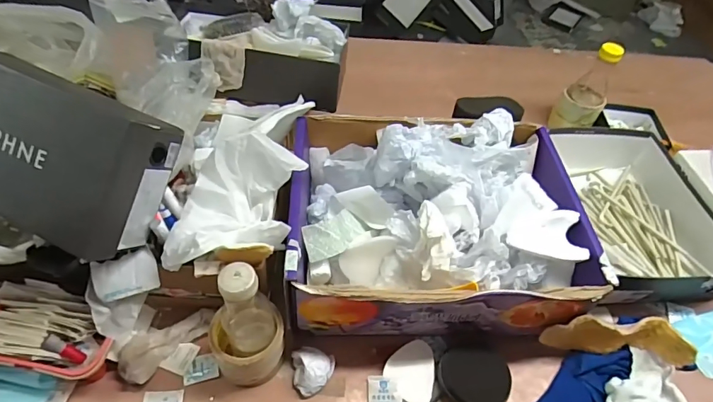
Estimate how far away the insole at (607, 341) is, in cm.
61.8
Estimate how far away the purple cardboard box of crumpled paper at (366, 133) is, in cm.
67.0
